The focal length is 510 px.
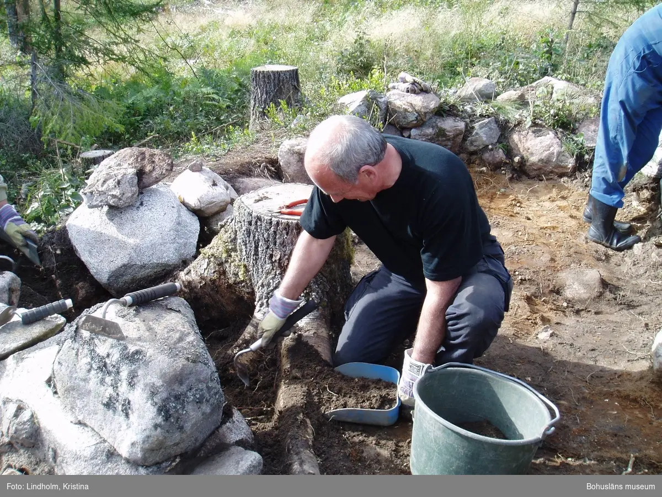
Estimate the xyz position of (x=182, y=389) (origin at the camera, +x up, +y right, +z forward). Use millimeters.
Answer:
(-486, -515, 1774)

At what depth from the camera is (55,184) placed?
14.5ft

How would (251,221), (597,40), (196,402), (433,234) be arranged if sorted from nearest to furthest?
1. (196,402)
2. (433,234)
3. (251,221)
4. (597,40)

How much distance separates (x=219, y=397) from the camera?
6.27 feet

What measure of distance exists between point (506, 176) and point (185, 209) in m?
3.45

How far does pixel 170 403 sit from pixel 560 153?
488 cm

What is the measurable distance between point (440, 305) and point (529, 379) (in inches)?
34.7

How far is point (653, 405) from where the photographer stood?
2.54 m

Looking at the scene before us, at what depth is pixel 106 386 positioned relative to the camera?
1.80 meters

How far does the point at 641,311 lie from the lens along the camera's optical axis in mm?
3387

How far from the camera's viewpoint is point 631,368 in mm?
2838

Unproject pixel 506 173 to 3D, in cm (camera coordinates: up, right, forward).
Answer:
(81, 190, 553)

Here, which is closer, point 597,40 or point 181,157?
point 181,157

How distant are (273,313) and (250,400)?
459mm

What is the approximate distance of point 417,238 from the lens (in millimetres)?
2387

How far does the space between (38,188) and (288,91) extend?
108 inches

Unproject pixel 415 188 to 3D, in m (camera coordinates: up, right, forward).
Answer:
(0.26, 0.36, 2.21)

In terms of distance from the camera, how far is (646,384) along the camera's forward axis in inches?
106

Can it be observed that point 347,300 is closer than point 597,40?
Yes

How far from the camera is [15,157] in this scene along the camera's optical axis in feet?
18.7

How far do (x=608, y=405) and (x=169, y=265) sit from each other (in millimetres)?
2816

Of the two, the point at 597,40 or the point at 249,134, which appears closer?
the point at 249,134

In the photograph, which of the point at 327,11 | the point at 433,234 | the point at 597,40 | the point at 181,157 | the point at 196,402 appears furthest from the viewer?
the point at 327,11
